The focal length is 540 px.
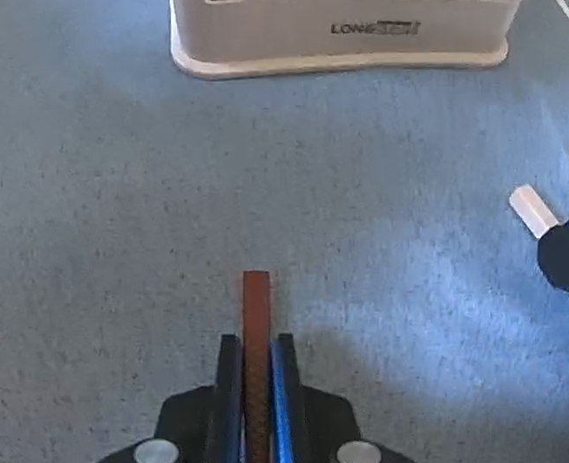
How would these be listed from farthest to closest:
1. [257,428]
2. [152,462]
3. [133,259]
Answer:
[133,259]
[257,428]
[152,462]

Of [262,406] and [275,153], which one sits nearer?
[262,406]

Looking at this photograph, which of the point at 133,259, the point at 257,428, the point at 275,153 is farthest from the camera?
the point at 275,153

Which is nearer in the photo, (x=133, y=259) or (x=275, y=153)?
(x=133, y=259)

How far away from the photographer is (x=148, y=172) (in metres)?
0.15

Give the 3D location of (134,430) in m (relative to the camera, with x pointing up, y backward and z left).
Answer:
(-0.046, -0.115, 0.034)

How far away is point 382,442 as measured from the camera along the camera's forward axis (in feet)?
0.39

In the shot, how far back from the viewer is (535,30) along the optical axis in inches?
7.99

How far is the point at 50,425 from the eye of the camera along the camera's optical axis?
0.368 ft

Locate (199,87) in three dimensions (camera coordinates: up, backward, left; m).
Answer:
(0.049, -0.175, 0.029)

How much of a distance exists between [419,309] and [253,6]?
0.11 m

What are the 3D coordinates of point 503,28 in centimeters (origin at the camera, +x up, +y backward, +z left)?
(7.7, -18.3, -8.5)

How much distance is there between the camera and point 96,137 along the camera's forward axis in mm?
158

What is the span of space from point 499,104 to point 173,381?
143 millimetres

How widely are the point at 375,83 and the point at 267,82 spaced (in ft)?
0.12

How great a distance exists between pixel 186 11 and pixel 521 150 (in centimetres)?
12.1

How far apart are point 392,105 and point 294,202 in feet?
0.17

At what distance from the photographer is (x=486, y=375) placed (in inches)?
5.00

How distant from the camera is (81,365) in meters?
0.12

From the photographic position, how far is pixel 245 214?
0.15 meters

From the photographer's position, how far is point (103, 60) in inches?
6.94

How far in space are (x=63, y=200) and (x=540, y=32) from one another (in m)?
0.20

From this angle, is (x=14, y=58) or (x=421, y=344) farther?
(x=14, y=58)
